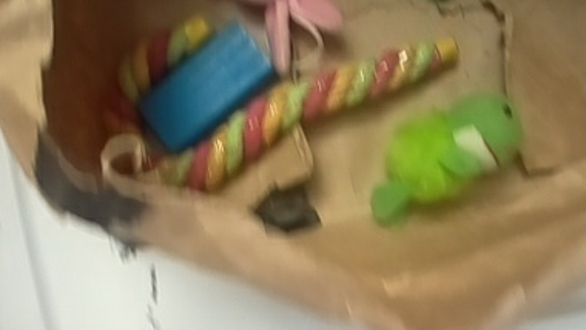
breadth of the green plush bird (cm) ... 3.6
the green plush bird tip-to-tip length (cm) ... 6.1
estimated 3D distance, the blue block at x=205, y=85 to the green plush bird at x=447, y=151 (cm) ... 10.8
